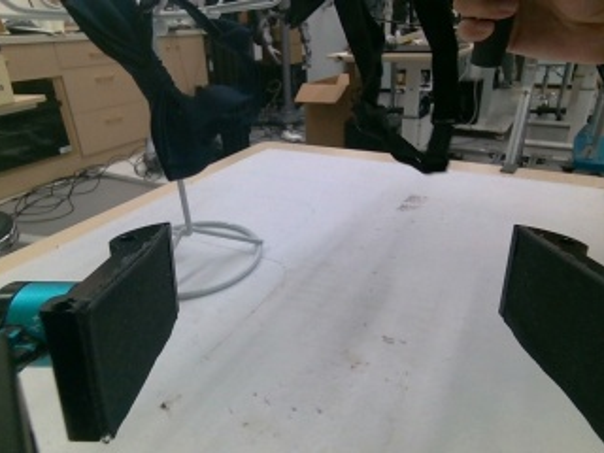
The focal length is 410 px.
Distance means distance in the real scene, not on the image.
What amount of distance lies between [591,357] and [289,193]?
0.46 meters

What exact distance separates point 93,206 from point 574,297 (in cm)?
241.9

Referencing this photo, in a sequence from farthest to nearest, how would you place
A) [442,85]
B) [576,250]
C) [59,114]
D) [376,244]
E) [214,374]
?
[59,114] > [376,244] > [214,374] > [442,85] > [576,250]

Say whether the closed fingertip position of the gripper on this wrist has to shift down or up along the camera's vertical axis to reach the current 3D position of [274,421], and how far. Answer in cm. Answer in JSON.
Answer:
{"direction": "down", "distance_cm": 9.9}

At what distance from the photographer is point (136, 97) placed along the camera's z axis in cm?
290.8

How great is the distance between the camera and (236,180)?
575 mm

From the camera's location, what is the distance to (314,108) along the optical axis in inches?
90.24

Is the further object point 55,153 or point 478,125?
point 478,125

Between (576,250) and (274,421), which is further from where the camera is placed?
(274,421)

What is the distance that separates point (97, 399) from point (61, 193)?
8.918 feet

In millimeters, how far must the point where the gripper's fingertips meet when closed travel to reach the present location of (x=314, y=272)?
243

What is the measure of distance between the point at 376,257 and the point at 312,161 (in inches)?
11.83

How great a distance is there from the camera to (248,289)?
1.104 ft

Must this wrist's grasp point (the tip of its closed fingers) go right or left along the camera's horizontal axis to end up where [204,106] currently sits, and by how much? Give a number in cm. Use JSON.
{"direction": "left", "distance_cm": 6.5}

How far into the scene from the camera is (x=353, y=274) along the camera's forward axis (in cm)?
35.0

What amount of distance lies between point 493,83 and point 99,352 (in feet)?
13.15

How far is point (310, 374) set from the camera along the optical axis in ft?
0.83

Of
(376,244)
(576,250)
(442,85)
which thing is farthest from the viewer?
(376,244)

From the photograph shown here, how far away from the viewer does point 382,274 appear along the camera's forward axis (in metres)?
0.35

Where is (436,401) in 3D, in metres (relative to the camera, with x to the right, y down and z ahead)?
(0.076, 0.099, 0.231)

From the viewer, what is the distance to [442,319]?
0.29 m

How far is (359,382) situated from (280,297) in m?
0.10

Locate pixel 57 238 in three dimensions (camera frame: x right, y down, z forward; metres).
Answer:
(-0.286, 0.014, 0.474)

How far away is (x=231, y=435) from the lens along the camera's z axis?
21.7 centimetres

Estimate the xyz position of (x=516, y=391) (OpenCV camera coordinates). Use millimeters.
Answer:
(124, 95, 236)

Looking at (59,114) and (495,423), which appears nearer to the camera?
(495,423)

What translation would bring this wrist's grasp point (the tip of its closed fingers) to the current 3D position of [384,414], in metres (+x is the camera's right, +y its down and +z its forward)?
(0.036, 0.096, 0.111)
